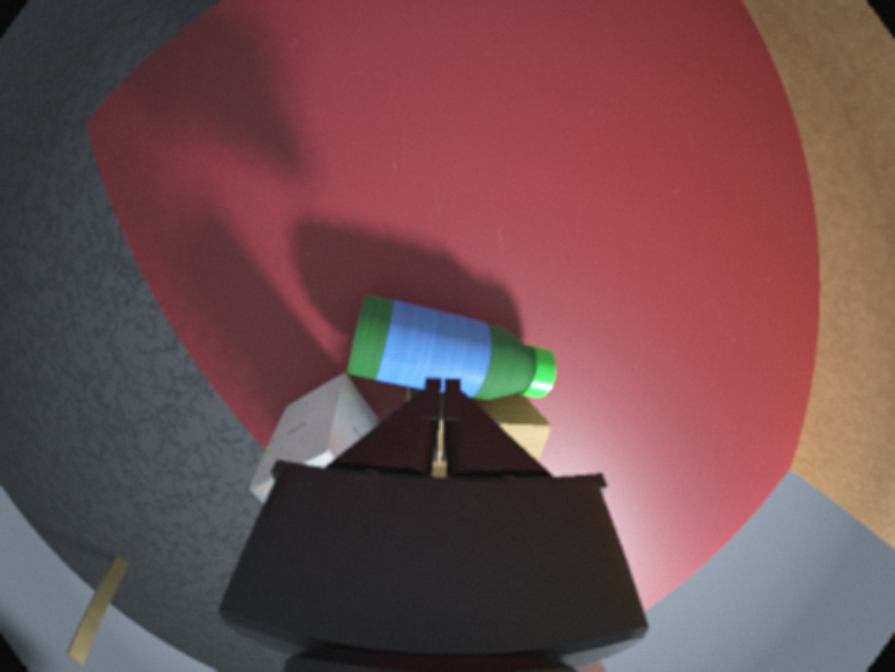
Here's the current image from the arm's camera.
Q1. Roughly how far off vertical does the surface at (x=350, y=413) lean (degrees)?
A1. 0°.

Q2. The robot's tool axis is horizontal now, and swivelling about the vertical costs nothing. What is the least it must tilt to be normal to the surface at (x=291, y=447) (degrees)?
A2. 0°.

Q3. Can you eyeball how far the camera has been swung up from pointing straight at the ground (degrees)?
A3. 20°.

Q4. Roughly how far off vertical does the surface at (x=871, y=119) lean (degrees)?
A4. 0°.

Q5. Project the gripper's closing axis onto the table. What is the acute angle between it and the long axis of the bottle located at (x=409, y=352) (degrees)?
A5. 14°.

